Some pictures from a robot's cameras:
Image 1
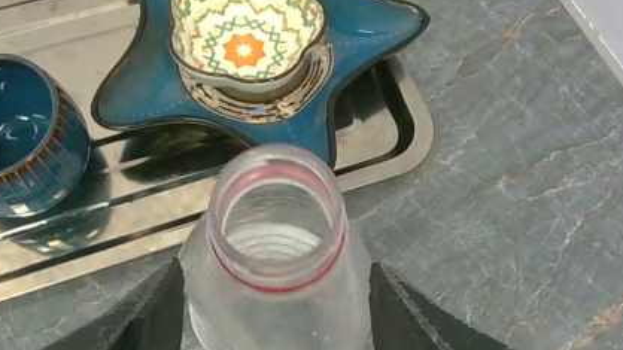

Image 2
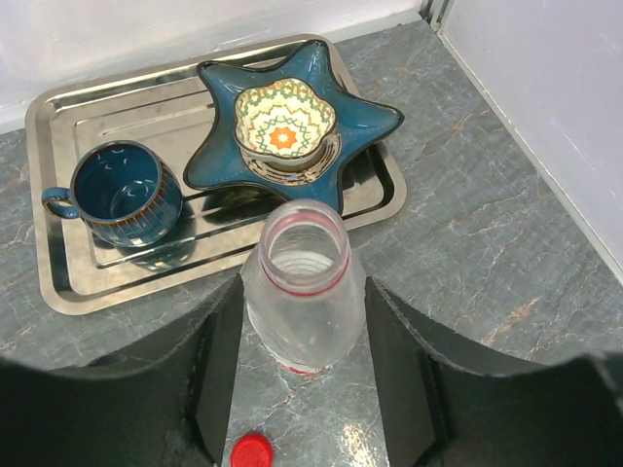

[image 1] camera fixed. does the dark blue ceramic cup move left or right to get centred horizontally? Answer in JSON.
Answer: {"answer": "right"}
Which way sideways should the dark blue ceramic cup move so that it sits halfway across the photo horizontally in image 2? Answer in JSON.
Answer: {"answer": "right"}
